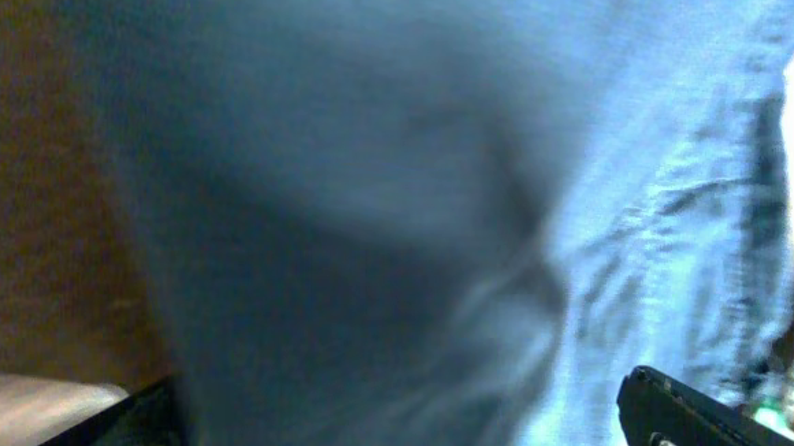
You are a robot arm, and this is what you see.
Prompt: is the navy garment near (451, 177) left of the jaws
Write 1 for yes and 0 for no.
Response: 0

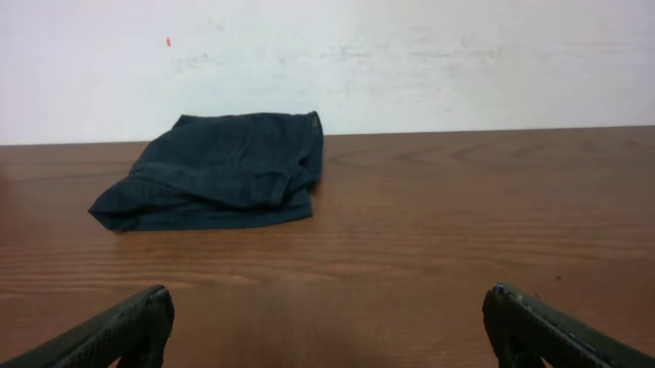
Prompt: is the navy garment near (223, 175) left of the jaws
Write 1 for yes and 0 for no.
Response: 1

